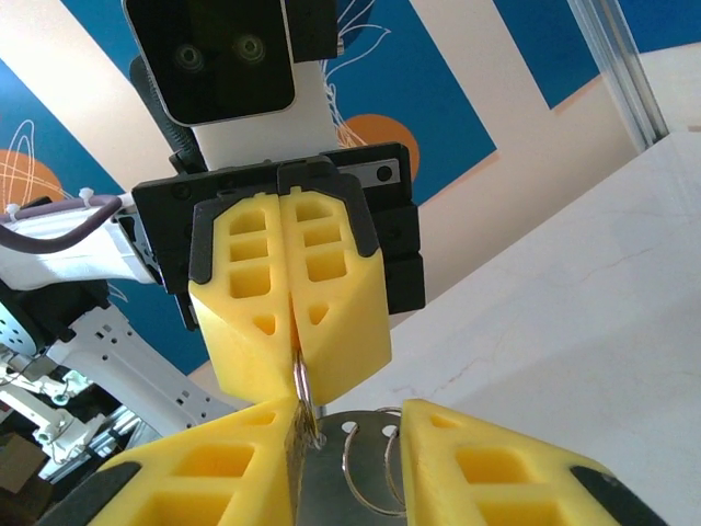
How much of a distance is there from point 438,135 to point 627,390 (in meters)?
0.473

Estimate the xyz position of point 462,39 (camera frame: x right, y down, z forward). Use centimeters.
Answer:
(18.0, -35.1, 67.3)

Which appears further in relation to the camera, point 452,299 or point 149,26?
point 452,299

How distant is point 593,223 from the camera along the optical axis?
623mm

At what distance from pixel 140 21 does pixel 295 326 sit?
92 mm

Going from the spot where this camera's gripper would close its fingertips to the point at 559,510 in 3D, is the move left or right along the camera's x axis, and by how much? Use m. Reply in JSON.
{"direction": "right", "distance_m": 0.027}

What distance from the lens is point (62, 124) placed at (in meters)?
0.654

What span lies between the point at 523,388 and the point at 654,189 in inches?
14.30

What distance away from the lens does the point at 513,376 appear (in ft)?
1.606

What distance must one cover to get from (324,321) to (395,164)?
3.44 inches

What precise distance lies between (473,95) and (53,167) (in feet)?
2.238

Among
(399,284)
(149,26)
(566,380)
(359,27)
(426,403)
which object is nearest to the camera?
(426,403)

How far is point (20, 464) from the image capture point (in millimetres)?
2425

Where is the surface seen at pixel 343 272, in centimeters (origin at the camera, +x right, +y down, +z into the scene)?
(-0.1, 0.2, 11.3)

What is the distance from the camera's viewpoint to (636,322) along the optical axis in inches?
17.42

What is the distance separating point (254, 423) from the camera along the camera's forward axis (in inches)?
3.09

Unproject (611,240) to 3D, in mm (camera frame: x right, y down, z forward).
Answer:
(350, -30, 567)

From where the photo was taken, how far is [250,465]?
64 mm

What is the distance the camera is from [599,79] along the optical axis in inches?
28.05

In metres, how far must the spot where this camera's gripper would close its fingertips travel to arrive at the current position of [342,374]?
0.011

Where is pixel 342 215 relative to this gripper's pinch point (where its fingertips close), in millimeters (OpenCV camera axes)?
(-3, -47, 29)

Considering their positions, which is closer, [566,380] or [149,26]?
[149,26]

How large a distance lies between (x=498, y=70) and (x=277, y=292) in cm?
71.8

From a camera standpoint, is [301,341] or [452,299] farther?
[452,299]

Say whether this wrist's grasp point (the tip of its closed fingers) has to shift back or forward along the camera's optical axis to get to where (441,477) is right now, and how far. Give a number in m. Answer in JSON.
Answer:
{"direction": "back", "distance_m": 0.032}

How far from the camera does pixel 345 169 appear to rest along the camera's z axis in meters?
0.162

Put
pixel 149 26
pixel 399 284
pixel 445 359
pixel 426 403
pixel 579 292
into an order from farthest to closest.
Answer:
pixel 445 359 > pixel 579 292 > pixel 399 284 > pixel 149 26 > pixel 426 403
